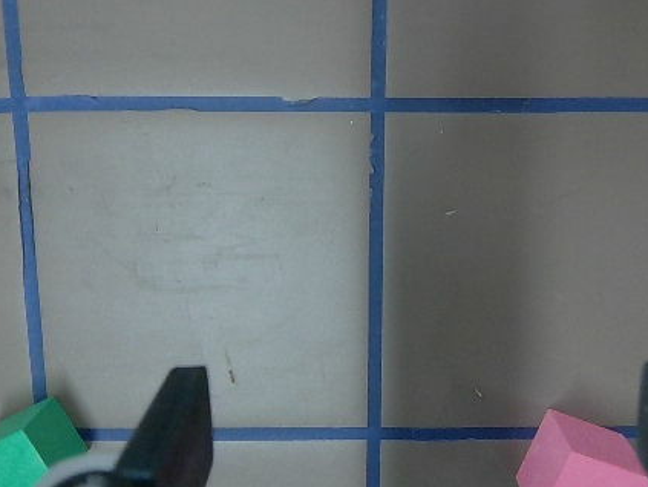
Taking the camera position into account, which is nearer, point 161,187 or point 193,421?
point 193,421

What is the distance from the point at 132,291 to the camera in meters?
0.511

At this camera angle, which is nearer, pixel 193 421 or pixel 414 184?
pixel 193 421

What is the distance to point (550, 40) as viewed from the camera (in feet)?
1.498

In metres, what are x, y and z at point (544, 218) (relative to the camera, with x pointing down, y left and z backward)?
(-0.017, -0.152, -0.484)

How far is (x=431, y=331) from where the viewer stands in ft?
1.663

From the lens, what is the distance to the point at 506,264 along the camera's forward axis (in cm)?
49.3

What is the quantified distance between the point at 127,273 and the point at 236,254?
77 mm

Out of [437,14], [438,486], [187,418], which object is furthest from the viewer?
[438,486]

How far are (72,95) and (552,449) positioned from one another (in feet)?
1.311

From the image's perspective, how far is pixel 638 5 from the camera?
44.8 cm

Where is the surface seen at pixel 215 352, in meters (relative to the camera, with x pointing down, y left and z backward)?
(0.077, 0.076, -0.519)

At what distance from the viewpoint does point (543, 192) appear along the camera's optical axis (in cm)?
48.0

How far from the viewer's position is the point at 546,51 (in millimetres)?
458

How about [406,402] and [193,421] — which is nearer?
[193,421]

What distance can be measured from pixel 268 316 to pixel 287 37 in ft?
0.629

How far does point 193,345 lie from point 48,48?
22.3 centimetres

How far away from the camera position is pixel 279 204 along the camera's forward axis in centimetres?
49.2

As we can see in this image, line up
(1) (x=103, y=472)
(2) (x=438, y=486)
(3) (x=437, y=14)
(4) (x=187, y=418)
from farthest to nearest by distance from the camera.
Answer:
1. (2) (x=438, y=486)
2. (3) (x=437, y=14)
3. (4) (x=187, y=418)
4. (1) (x=103, y=472)

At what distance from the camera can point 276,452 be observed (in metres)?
0.534

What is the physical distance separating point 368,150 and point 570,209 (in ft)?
0.474

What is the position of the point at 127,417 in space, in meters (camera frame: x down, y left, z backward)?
(0.124, 0.140, -0.533)

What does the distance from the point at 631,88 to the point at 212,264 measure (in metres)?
0.309
